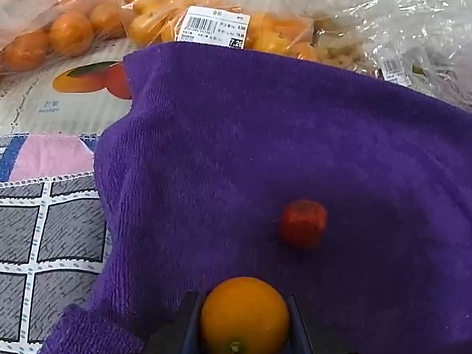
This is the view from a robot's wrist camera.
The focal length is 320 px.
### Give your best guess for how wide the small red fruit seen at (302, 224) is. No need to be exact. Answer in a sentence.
The real-world width of the small red fruit seen at (302, 224) is close to 0.02 m.

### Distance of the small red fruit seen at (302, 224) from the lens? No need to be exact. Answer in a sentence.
The small red fruit seen at (302, 224) lies at roughly 0.15 m from the camera.

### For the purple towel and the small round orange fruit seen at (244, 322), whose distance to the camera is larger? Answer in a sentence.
In terms of distance to the camera, between the purple towel and the small round orange fruit seen at (244, 322) the larger belongs to the purple towel.

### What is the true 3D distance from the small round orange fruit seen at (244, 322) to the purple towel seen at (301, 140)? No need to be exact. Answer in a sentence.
The small round orange fruit seen at (244, 322) and the purple towel sit about 0.14 m from each other.

